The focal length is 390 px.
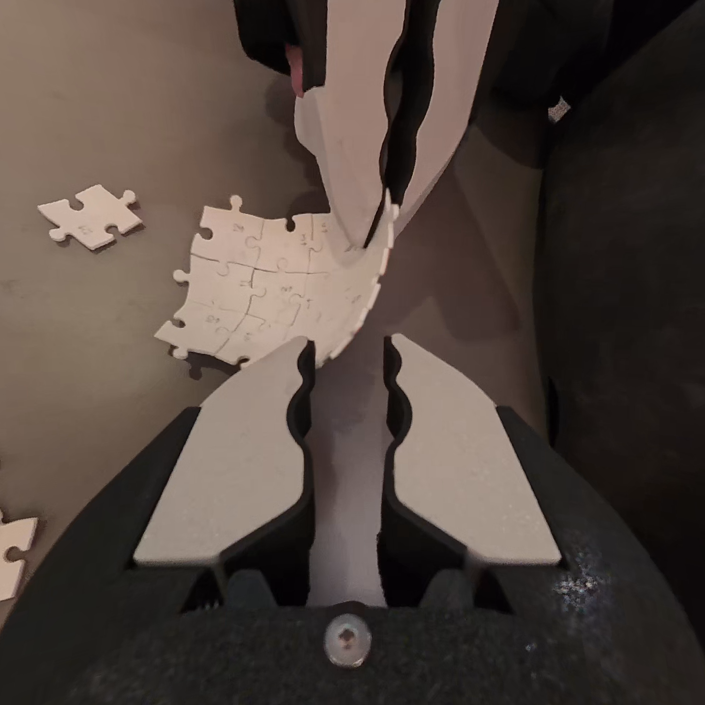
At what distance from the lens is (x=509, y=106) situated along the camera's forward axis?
28.7cm

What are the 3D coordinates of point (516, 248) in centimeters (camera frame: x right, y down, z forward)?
(10.5, -6.5, 25.2)

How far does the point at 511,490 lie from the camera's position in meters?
0.072

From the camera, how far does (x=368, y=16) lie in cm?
12.4

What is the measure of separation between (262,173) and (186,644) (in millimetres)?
217

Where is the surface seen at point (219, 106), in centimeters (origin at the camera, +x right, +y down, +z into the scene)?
(-7.3, -13.3, 22.0)

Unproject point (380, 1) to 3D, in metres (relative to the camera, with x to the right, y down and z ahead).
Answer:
(0.008, -0.106, 0.124)

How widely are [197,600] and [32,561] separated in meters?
0.136

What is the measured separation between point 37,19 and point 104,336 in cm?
17.0

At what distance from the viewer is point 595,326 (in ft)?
0.643

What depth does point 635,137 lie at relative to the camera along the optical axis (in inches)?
8.20

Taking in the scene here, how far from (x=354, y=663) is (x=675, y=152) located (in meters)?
0.244

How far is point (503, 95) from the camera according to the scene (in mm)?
287

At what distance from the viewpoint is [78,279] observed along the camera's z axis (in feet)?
0.575

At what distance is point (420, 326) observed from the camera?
21.8 centimetres

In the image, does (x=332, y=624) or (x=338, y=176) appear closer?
(x=332, y=624)

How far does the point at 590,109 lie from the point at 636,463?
0.212 m

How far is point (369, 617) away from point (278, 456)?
0.037 m

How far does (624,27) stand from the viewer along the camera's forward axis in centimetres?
24.2
